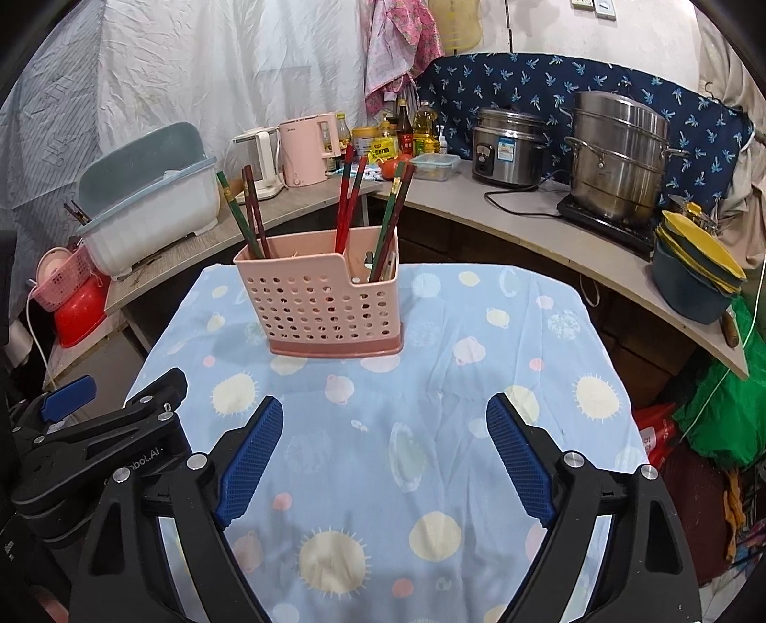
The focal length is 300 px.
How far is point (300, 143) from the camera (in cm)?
77.1
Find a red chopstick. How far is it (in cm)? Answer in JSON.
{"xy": [378, 262], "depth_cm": 33.6}
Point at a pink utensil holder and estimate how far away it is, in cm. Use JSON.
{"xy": [307, 301], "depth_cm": 32.6}
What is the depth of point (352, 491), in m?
0.245
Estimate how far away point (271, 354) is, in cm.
38.6
